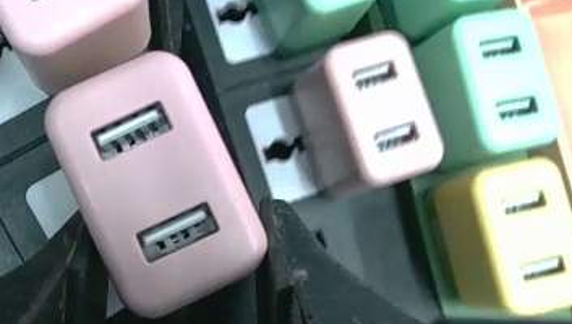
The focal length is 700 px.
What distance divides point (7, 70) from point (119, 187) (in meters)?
0.064

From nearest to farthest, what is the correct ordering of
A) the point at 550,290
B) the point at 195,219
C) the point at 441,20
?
the point at 195,219, the point at 550,290, the point at 441,20

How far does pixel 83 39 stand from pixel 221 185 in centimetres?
3.4

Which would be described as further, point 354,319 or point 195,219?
point 195,219

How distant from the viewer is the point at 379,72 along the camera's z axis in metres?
0.197

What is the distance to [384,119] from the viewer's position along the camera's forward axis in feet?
0.632

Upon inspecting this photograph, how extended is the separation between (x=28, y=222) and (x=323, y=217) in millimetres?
103

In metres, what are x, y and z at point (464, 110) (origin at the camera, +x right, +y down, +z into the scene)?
(0.050, -0.015, 0.204)

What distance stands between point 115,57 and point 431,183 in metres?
0.138

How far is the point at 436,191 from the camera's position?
0.741 ft

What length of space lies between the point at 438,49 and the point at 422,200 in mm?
54

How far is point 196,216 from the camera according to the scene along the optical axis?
4.39 inches

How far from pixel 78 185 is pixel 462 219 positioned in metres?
0.129

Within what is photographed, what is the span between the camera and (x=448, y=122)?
213 millimetres

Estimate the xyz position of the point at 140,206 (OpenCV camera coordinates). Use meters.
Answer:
(-0.023, 0.007, 0.110)

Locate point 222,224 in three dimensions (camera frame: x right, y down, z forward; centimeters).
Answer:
(-1.0, 1.0, 11.1)

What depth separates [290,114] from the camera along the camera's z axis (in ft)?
0.767

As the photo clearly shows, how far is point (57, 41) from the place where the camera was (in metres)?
0.111

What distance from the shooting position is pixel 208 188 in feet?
0.366

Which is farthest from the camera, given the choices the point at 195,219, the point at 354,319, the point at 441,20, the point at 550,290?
the point at 441,20

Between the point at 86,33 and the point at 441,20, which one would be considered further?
the point at 441,20

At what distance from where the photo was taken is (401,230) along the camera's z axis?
237mm

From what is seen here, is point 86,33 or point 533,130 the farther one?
point 533,130
